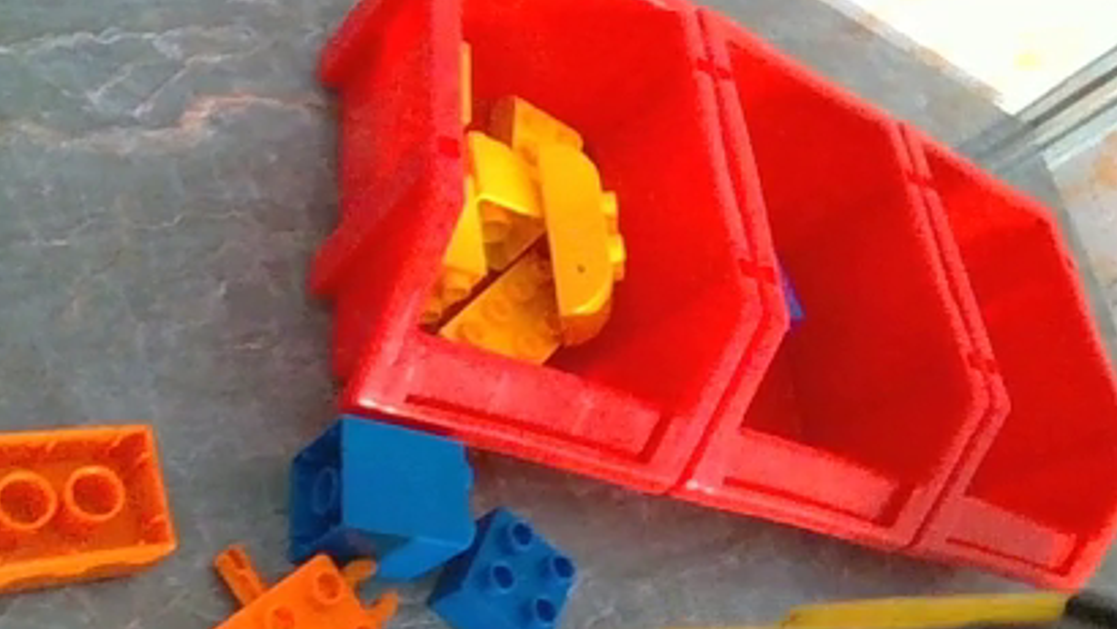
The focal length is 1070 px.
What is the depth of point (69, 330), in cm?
28.4
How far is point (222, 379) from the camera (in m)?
0.30
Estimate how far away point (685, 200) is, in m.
0.36
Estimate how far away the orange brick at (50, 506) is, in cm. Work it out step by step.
True size ≈ 3.4 cm
Endpoints: (40, 431), (61, 580)
Apparent size = √((61 - 40)² + (580 - 431)²) = 150 px
Depth = focal length · true size / apparent size = 1070 · 3.4 / 150 = 24.3 cm
